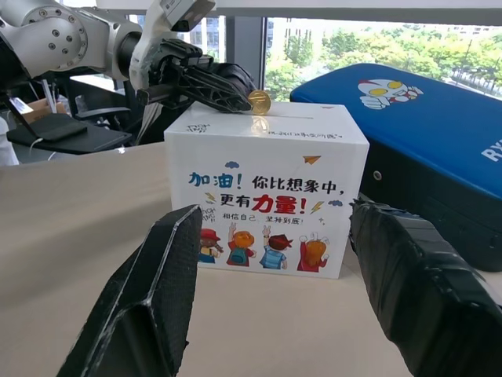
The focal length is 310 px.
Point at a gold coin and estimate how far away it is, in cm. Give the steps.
Pixel: (259, 98)
Endpoints: (256, 90), (265, 114)
Apparent span = √((265 - 256)² + (114 - 90)²) = 26 px
Real span ≈ 2.4 cm
Depth = focal length × real span / apparent span = 310 × 2.4 / 26 = 28.6 cm
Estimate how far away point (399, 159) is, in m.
0.34
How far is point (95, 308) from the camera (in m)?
0.06
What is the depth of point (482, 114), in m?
0.36
